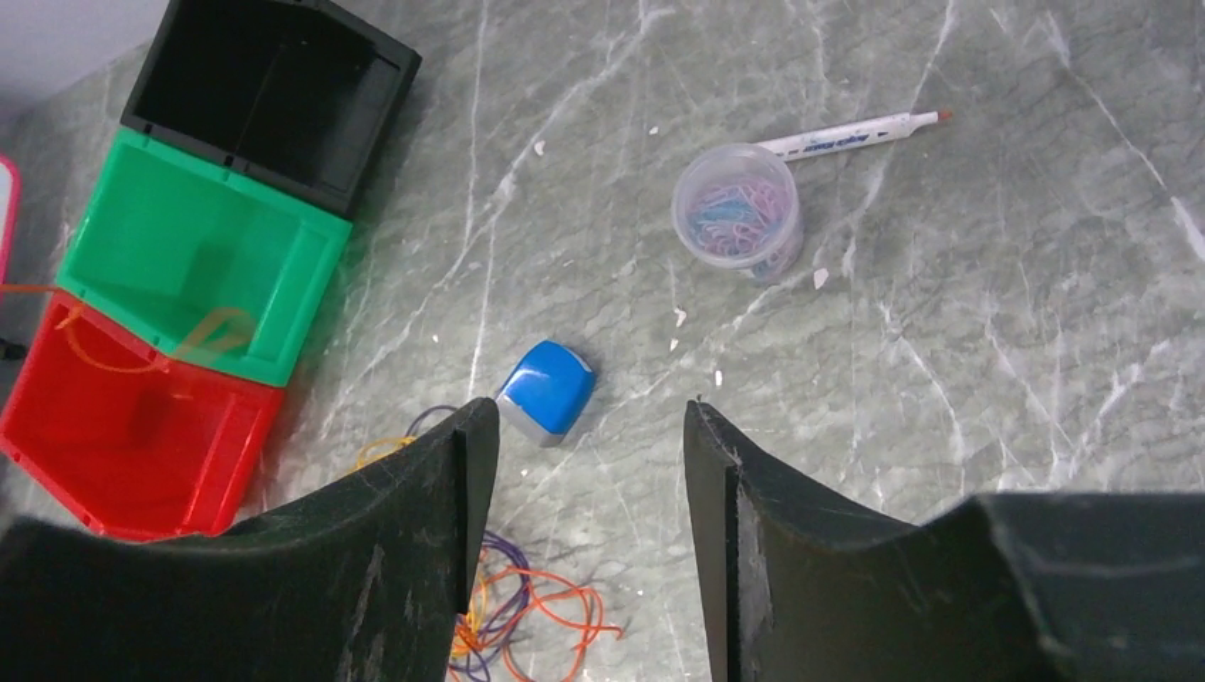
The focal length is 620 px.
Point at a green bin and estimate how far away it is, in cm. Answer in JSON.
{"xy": [198, 242], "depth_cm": 49.3}
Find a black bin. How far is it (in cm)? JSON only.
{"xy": [273, 81], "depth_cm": 49.2}
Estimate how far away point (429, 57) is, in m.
0.44
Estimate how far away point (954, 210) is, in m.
0.31
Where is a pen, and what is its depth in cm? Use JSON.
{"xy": [851, 135], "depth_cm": 32.0}
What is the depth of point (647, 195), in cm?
36.7
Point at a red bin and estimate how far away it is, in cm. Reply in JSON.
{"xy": [135, 439], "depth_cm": 49.2}
